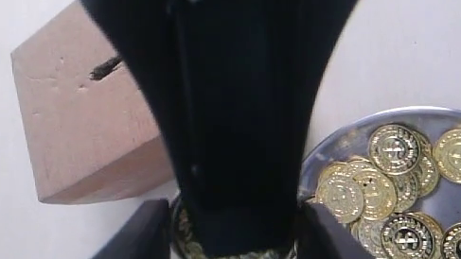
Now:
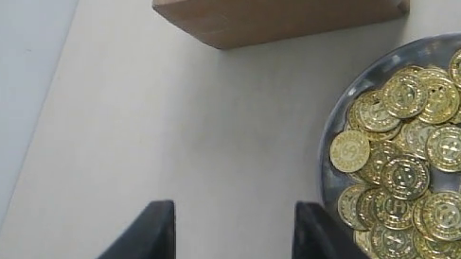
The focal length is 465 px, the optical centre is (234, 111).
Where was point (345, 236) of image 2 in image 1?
on the gripper
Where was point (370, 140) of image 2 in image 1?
hidden
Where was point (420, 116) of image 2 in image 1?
[364, 215]
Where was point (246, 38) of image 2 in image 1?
[156, 182]
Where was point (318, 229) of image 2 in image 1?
on the gripper
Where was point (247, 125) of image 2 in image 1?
out of view
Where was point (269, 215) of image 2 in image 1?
out of view
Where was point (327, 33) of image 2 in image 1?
hidden
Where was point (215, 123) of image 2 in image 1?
out of view
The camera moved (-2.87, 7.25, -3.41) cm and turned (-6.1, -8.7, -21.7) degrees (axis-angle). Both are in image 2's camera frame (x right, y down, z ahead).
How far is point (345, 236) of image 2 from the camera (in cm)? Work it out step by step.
Same point in image 1: it moves with the camera, so can't triangulate
Depth by eye ≈ 9.6 cm
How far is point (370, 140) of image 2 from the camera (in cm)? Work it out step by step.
Same point in image 1: hidden, so can't triangulate
Depth by eye ≈ 36.6 cm
